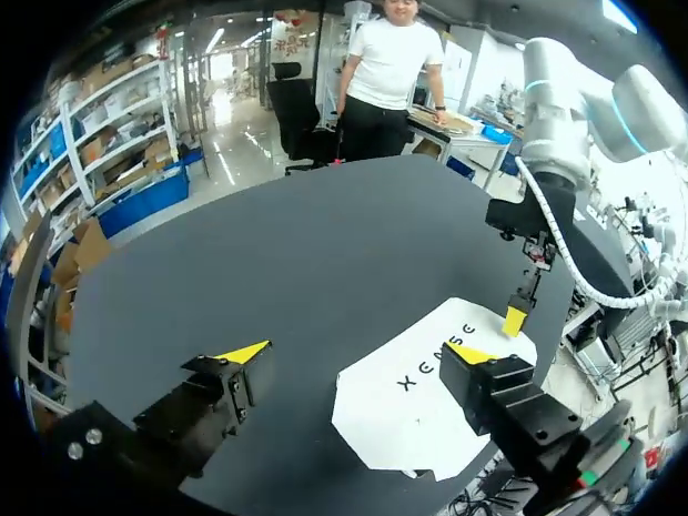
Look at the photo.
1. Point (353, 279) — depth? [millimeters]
About 368 mm
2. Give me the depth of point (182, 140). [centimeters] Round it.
About 186 cm
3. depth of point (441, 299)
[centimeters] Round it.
About 35 cm
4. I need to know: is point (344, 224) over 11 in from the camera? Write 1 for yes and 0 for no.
1
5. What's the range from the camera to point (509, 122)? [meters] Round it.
About 3.01 m
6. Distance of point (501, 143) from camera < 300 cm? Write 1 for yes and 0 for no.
1
